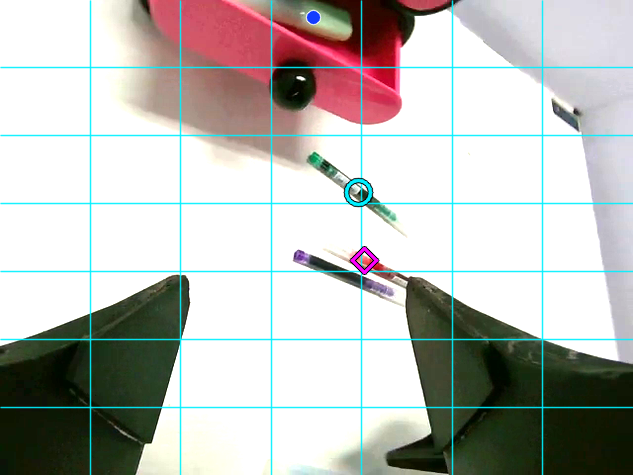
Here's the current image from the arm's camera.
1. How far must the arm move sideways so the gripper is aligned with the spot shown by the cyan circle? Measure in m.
Right: 0.052 metres.
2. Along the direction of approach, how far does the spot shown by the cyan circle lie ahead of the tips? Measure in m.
Roughly 0.199 metres.
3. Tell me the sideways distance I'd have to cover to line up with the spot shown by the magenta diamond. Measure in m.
Right: 0.057 metres.
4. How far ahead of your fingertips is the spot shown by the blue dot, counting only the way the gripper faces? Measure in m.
Roughly 0.217 metres.
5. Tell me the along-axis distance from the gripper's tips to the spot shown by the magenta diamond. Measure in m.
Roughly 0.138 metres.
